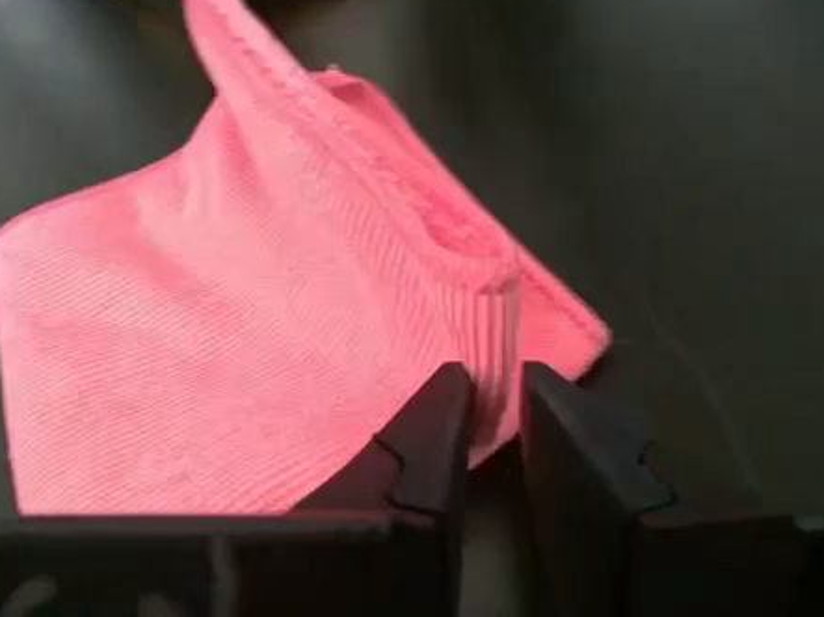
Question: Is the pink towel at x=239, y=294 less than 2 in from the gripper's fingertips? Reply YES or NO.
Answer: NO.

